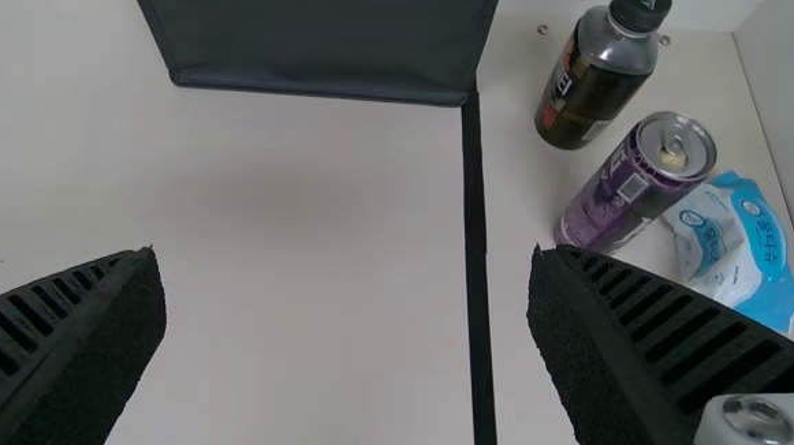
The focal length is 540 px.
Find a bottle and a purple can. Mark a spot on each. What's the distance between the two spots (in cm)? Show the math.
Bottle: at (610, 53), depth ≈ 42.1 cm
Purple can: at (667, 153), depth ≈ 35.4 cm
Gap in the image plane ≈ 8.9 cm
Depth gap = 42.1 − 35.4 = 6.7 cm
Distance = √(gap in the image plane² + depth gap²) = √(8.9² + 6.7²) = 11.1 cm
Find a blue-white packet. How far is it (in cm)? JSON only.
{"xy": [731, 249], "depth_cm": 42.7}
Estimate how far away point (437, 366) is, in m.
0.430
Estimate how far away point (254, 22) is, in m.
0.456
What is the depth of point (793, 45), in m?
0.526
